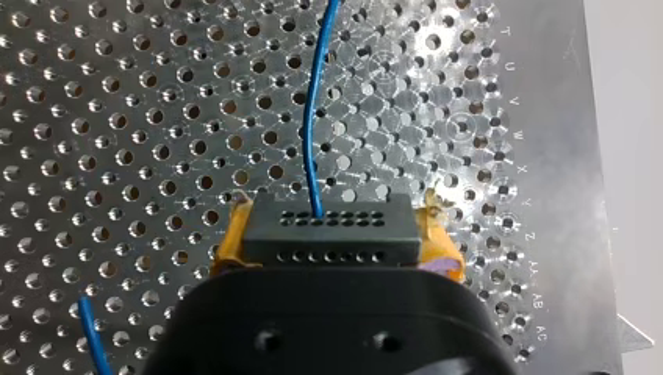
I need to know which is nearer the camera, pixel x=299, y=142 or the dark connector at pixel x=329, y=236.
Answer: The dark connector at pixel x=329, y=236
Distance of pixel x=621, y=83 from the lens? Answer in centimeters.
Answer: 30.5 centimeters
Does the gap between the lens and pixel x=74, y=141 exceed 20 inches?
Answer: No
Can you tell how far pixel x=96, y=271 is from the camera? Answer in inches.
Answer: 10.8 inches
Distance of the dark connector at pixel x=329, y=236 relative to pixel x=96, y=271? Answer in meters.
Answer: 0.218 meters
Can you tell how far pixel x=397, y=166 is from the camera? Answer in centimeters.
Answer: 28.4 centimeters
